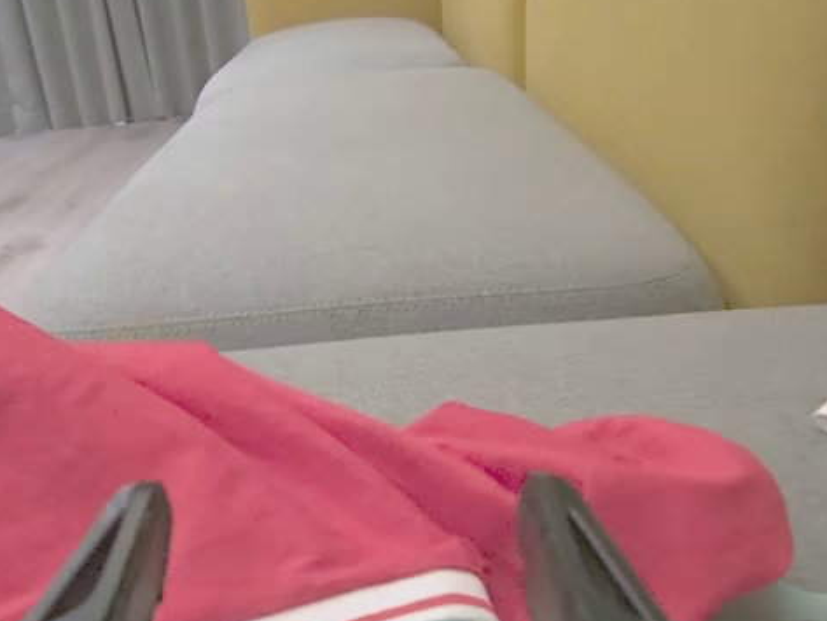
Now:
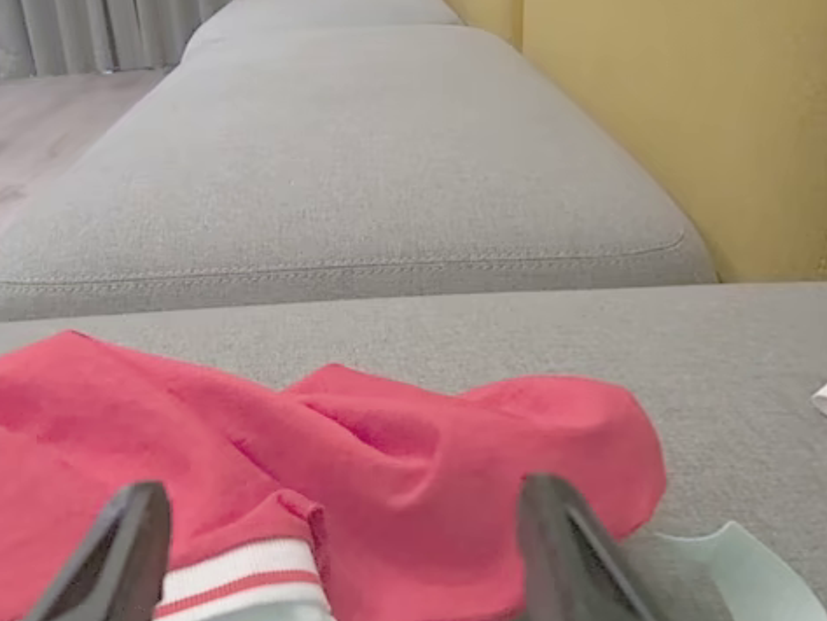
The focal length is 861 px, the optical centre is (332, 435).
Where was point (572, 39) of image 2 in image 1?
[573, 77]
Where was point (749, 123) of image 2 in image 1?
[747, 154]
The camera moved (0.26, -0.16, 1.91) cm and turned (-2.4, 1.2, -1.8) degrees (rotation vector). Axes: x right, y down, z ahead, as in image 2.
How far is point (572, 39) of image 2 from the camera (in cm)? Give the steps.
Same point in image 1: (573, 77)
Lens distortion: small
Corrected for the turn = (573, 77) rotated by (2.4, -1.2, 1.8) degrees = (570, 44)
Shift in y = 44 - 39 = 5 px, too small to triangulate
Depth by eye ≈ 110.0 cm
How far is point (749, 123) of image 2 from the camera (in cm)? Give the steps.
Same point in image 1: (747, 154)
Lens distortion: small
Corrected for the turn = (747, 154) rotated by (2.4, -1.2, 1.8) degrees = (740, 130)
Shift in x = 740 - 749 = -9 px, too small to triangulate
Depth by eye ≈ 59.8 cm
